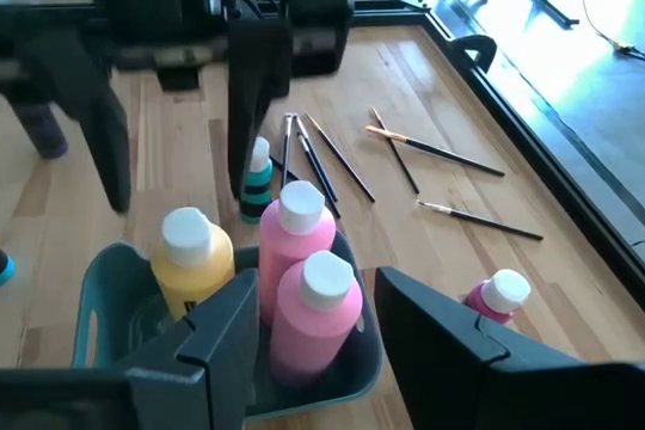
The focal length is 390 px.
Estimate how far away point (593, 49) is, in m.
2.436
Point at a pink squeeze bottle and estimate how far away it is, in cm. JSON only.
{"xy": [498, 296], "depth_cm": 28.1}
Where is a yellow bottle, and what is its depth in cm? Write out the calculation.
Position in the image: (192, 256)
Opposite edges: (157, 279), (223, 229)
Size in the image = √((223 - 157)² + (279 - 229)²) = 83 px
True size ≈ 4.7 cm
Depth = focal length · true size / size in the image = 390 · 4.7 / 83 = 22.1 cm
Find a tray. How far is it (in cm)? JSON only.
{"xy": [121, 296], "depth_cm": 32.3}
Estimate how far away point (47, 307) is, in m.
0.348
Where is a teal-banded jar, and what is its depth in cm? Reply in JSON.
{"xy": [257, 195], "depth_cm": 38.1}
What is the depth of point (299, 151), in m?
0.489
